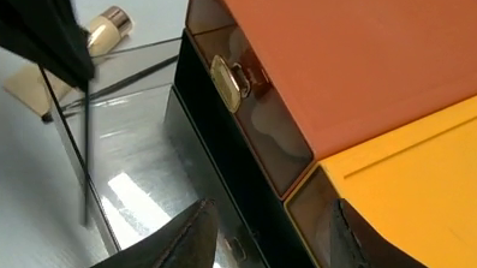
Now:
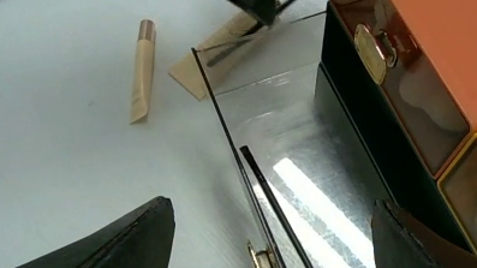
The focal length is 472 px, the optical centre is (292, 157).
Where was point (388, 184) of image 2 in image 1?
[238, 205]
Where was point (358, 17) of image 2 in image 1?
[214, 48]
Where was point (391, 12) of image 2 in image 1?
[245, 47]
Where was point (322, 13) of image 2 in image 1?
[175, 40]
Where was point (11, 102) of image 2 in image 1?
out of view
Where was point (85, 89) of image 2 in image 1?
out of view
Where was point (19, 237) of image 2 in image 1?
out of view
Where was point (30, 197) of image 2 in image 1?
out of view
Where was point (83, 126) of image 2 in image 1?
out of view
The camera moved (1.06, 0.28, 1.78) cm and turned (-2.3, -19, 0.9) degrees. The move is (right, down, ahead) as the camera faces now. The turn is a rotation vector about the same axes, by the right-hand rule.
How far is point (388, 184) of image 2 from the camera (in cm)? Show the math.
Match in image 1: (238, 205)
Lens distortion: small
With the camera's turn undone = (238, 205) rotated by (2.3, 19, -0.9) degrees = (397, 186)
Shift in x = 397 − 388 = 9 px, too small to triangulate
Estimated depth ≈ 38.3 cm
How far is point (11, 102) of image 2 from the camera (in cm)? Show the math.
Match in image 1: out of view, so can't triangulate
Estimated depth ≈ 50.0 cm
